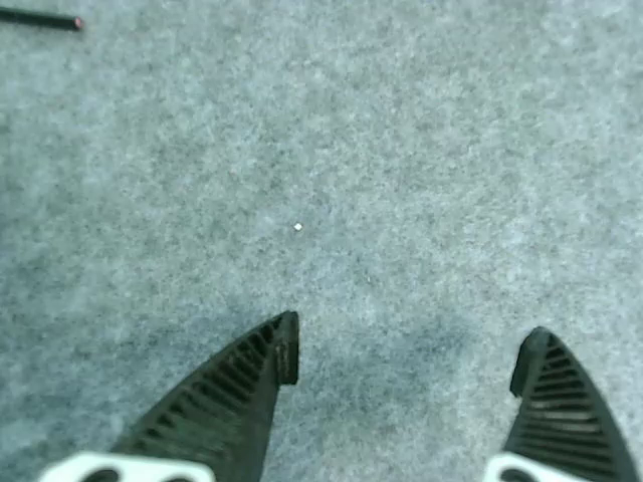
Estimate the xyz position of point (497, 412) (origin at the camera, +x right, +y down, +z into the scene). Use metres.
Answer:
(0.048, 0.050, 0.132)

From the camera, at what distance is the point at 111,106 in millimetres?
140

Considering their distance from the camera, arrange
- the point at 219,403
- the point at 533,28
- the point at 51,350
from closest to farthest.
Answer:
the point at 219,403 < the point at 51,350 < the point at 533,28

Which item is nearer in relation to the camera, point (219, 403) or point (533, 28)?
point (219, 403)

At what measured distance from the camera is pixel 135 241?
135mm

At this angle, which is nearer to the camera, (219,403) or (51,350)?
(219,403)

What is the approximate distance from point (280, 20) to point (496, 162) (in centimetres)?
8.3

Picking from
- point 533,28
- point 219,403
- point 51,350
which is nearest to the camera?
point 219,403

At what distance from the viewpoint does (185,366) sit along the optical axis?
13.1 centimetres

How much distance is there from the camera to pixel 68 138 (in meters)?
0.14

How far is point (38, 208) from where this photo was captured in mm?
135

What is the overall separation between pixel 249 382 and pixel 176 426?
0.02m

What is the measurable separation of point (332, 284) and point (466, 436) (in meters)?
0.06

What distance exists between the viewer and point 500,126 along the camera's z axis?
0.479 feet

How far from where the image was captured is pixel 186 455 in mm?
75

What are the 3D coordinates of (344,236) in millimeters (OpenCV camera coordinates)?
(3, -2, 139)

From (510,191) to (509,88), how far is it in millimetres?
34

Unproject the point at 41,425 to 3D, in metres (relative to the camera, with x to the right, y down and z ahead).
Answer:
(-0.082, 0.052, 0.127)

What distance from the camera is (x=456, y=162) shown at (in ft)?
0.47

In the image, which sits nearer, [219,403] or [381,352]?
[219,403]

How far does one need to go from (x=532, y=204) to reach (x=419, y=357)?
0.197 feet

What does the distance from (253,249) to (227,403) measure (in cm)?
5.7

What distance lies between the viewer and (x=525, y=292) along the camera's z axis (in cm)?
13.9
